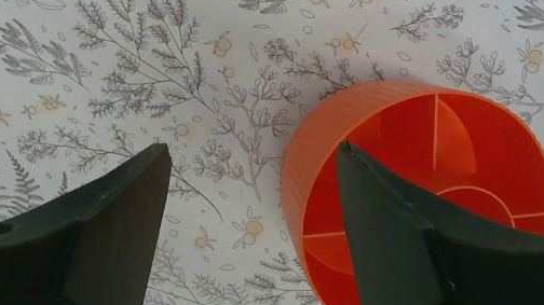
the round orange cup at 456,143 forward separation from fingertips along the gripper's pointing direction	9 cm
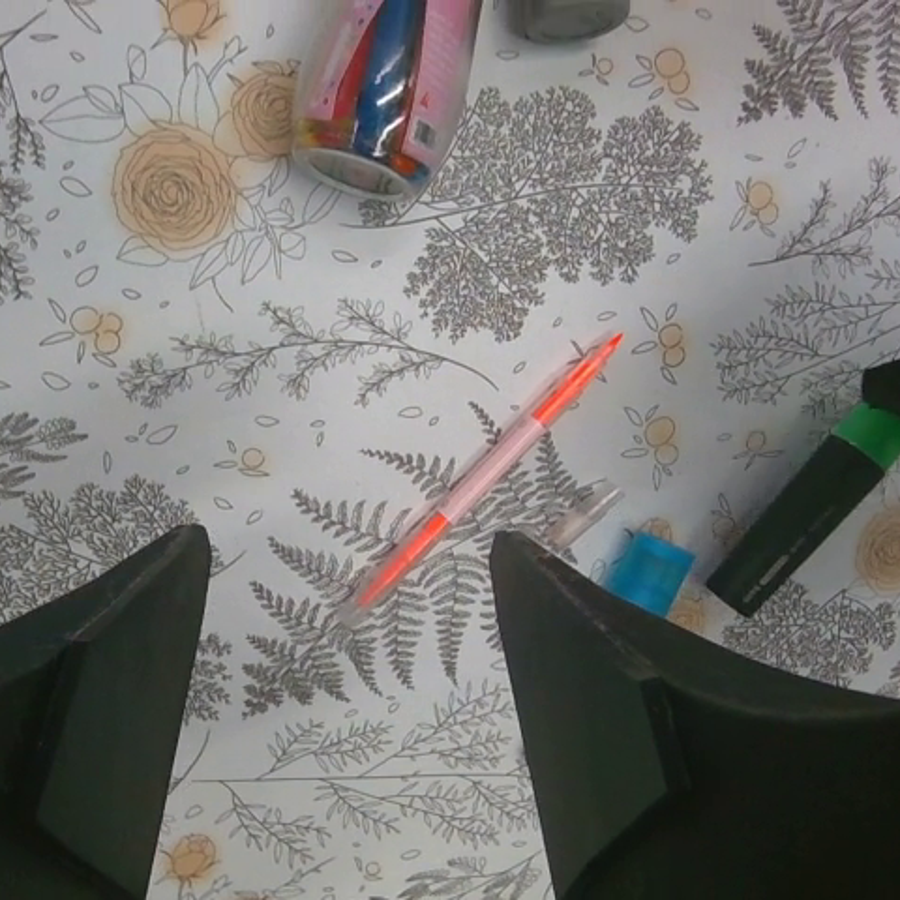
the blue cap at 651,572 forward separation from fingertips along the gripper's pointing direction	6 cm
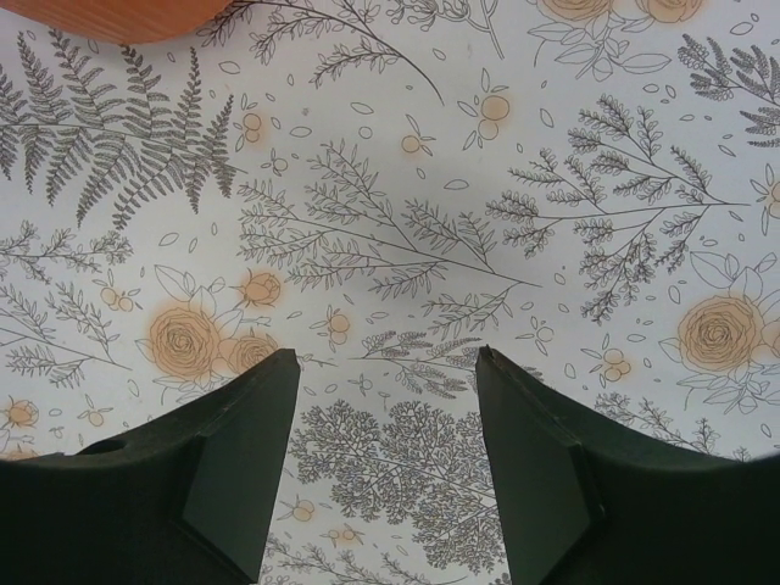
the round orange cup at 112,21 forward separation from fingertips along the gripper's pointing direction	12 cm
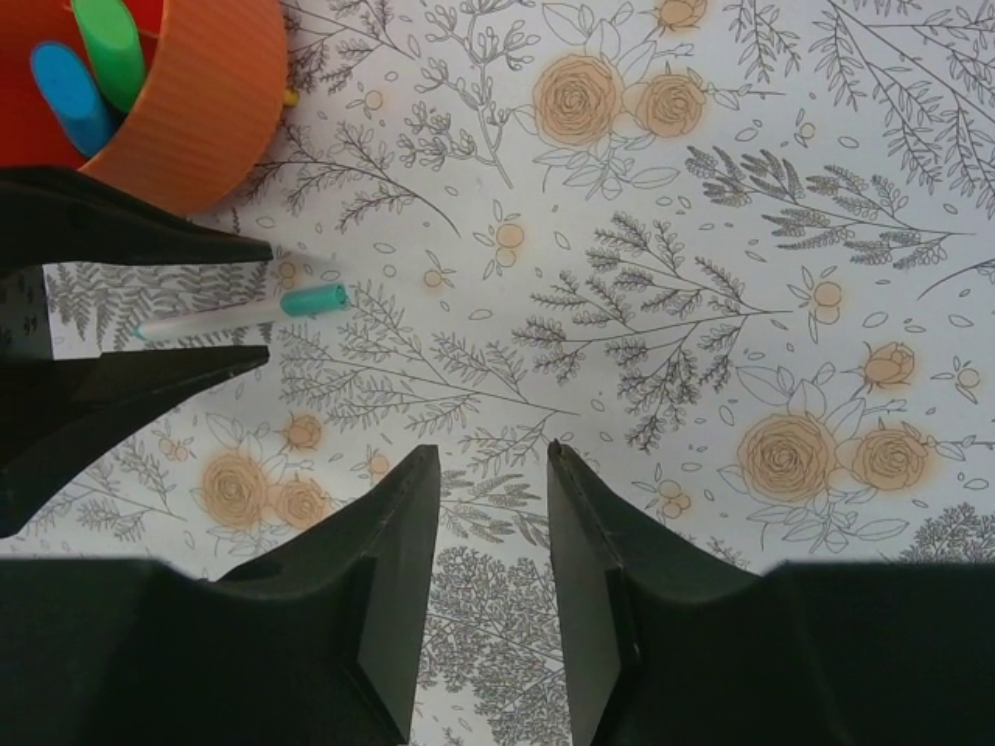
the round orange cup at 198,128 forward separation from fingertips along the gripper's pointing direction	15 cm
